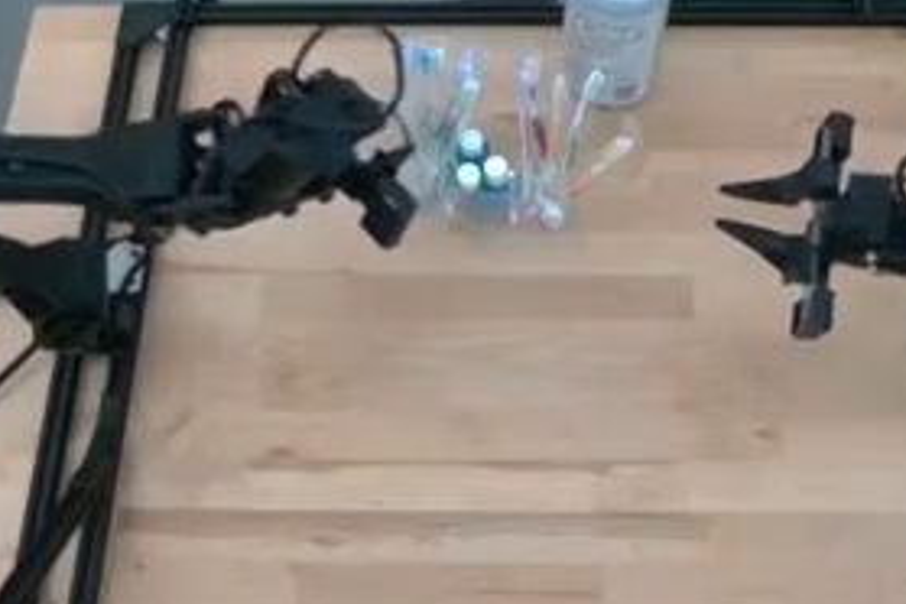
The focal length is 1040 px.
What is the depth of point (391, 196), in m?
0.849
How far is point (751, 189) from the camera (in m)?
0.818
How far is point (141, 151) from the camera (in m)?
0.746
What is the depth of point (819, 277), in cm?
80.0
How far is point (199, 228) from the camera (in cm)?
80.8
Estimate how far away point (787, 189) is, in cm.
81.6
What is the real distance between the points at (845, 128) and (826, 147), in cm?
2.8
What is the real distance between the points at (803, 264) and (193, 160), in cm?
46.1
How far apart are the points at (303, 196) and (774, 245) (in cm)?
37.5
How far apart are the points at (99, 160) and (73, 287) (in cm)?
21.1
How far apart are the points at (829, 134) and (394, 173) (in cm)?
35.8
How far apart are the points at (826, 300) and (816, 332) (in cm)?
2.5
